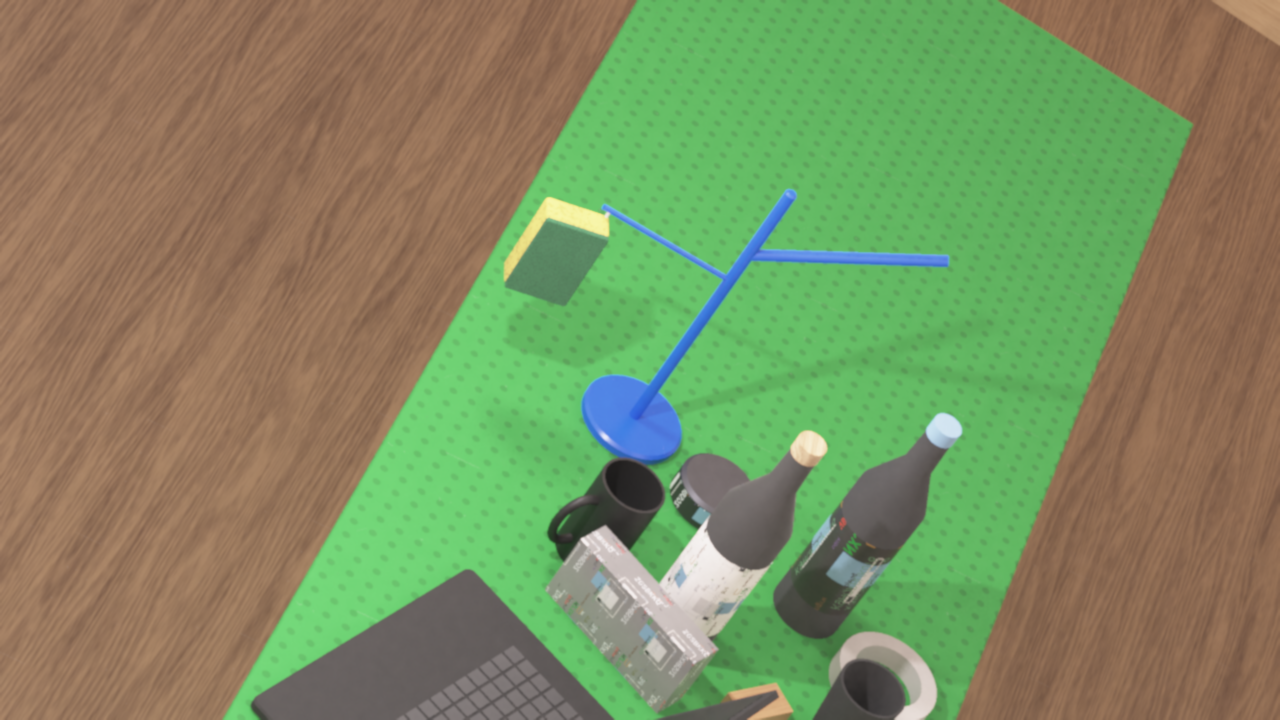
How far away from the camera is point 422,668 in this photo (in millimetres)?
4760

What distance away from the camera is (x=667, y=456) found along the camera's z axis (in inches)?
201.23

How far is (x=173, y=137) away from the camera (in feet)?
21.26

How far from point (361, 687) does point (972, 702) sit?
74.95 inches

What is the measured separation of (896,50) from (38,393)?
3.760 feet

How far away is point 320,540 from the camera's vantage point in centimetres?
613.1

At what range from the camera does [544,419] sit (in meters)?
5.08

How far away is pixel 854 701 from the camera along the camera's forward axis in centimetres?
493.5

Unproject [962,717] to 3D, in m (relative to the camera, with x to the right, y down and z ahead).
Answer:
(0.416, 0.461, 6.449)

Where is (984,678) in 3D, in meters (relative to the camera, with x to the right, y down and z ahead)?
(0.449, 0.415, 6.516)

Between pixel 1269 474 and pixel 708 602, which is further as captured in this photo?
pixel 1269 474

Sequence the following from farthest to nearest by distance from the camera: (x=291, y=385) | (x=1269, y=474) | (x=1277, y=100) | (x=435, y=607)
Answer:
(x=1277, y=100) > (x=1269, y=474) > (x=291, y=385) > (x=435, y=607)

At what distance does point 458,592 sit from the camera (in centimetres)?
484.7

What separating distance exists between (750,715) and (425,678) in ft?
1.05

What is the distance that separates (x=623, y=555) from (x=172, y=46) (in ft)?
6.29

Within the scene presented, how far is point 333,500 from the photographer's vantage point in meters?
6.19

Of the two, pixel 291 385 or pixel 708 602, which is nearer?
pixel 708 602
